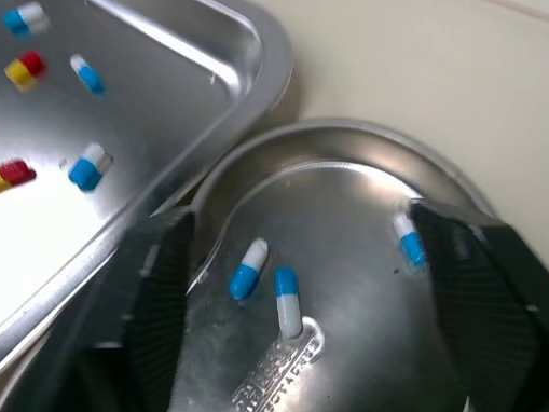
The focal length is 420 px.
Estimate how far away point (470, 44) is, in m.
0.191
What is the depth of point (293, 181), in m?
0.162
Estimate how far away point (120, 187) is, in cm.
17.7
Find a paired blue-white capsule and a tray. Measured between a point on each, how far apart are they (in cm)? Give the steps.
Paired blue-white capsule: pixel (87, 172), depth ≈ 17.9 cm
Tray: pixel (191, 59), depth ≈ 21.1 cm
Gap in the image plane ≈ 6.9 cm
Depth gap = 21.1 - 17.9 = 3.2 cm
Distance = √(gap in the image plane² + depth gap²) = √(6.9² + 3.2²) = 7.6 cm
